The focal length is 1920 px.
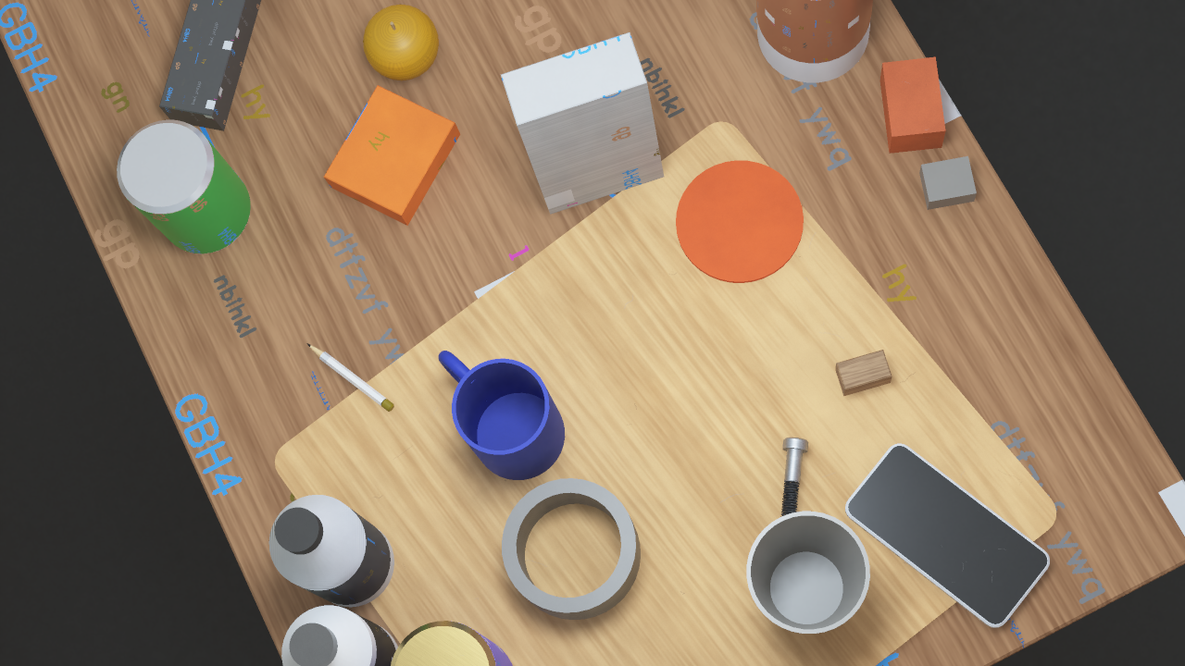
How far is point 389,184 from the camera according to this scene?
4.875ft

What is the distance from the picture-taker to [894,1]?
95.53 inches

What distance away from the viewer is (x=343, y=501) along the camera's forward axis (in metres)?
1.45

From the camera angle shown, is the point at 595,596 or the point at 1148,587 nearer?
the point at 595,596

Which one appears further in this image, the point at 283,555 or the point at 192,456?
the point at 192,456

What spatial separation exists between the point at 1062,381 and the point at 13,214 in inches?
60.06

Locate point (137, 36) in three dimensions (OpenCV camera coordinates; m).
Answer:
(-0.373, -0.243, 1.569)

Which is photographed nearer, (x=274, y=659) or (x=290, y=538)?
(x=290, y=538)

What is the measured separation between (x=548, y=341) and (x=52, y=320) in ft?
3.80

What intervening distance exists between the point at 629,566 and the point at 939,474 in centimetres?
24.0

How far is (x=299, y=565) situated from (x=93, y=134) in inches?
17.88

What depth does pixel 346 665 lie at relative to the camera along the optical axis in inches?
51.25

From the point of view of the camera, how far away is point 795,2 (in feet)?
4.47

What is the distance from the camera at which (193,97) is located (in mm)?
1512

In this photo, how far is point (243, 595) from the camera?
231.4 cm

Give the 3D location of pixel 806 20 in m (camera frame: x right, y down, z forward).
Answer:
(0.155, -0.227, 1.389)

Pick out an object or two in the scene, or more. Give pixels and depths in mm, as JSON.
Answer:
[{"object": "box", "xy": [392, 154], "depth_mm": 1492}, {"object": "coaster", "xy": [740, 221], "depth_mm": 1473}]

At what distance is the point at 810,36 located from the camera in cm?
141.5
